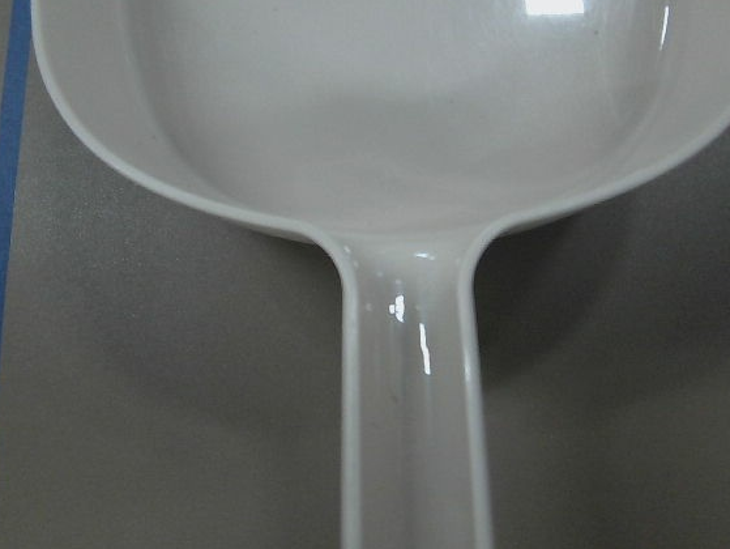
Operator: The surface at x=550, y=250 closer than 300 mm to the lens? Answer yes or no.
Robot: Yes.
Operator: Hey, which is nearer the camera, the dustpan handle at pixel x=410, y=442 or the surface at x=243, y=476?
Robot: dustpan handle at pixel x=410, y=442
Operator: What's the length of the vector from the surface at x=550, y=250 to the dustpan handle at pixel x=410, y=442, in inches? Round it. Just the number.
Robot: 5
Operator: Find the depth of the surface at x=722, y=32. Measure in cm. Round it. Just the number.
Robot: 18
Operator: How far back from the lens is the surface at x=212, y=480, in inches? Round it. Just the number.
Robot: 8
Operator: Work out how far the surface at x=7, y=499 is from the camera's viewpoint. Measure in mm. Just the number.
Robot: 211
